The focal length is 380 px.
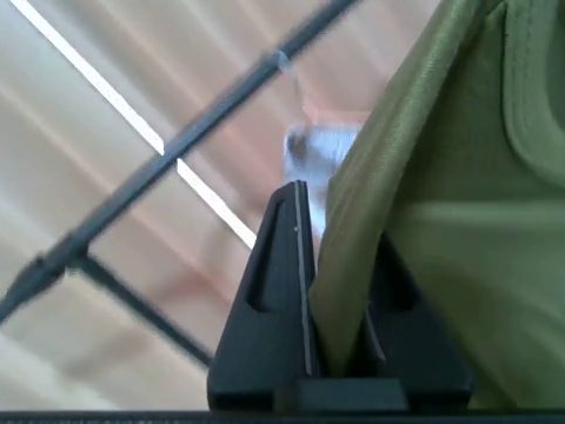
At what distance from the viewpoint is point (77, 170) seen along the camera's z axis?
51.7cm

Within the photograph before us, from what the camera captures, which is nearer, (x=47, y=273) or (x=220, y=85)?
(x=47, y=273)

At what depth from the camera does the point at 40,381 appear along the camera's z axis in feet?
1.935

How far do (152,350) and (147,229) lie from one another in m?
0.230

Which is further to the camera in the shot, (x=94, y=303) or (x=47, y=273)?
(x=94, y=303)

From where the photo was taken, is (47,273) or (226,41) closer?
(47,273)

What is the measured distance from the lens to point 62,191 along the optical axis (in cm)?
53.2

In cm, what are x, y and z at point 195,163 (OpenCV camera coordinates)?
(-12.8, -7.4, 57.2)

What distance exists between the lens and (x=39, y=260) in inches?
15.33

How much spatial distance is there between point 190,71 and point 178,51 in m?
0.029

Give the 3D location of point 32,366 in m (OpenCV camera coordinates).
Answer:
(-0.381, 0.237, 0.581)

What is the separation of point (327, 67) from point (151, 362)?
0.575 meters

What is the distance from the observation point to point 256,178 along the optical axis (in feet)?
2.053

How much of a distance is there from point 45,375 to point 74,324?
90 millimetres

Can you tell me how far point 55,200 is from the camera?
53.4cm

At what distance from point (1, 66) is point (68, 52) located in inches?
2.96

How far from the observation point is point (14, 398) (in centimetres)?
58.1

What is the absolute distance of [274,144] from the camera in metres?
0.625

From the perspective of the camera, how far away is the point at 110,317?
0.616 m

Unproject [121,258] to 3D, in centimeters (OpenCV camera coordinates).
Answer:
(-24.7, 7.1, 59.1)

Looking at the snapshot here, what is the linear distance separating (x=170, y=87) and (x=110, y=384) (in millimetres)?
496
